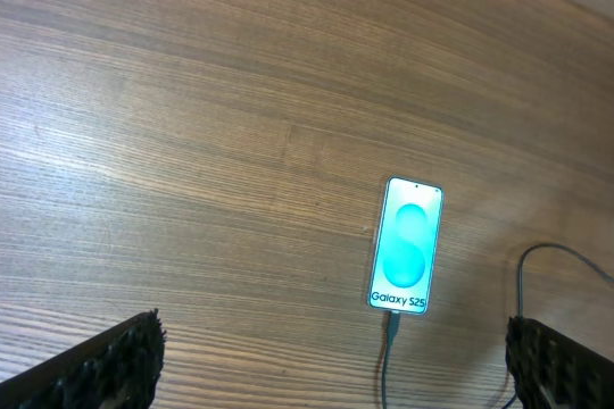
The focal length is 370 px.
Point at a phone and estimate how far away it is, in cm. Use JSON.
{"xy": [407, 231], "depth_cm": 41.6}
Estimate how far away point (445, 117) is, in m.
0.450
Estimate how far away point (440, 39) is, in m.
0.456
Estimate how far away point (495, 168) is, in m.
0.465
